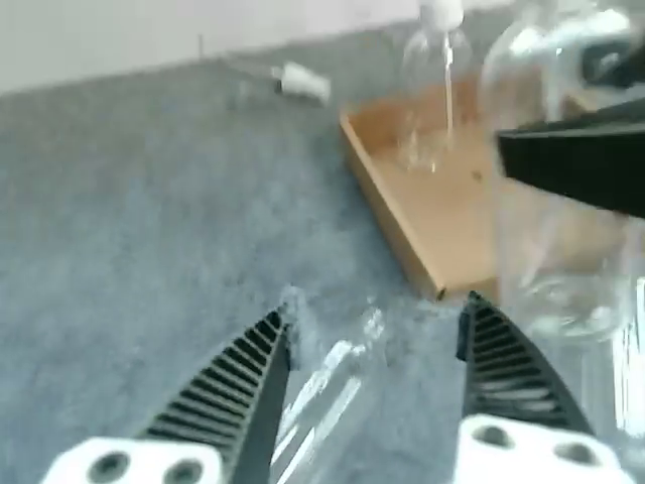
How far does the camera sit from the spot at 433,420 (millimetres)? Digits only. 240
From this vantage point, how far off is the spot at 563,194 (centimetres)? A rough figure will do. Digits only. 11
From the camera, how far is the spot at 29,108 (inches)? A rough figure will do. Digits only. 17
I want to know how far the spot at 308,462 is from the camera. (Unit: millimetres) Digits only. 234
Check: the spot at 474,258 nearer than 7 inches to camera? No
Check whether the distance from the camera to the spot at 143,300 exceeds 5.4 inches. Yes
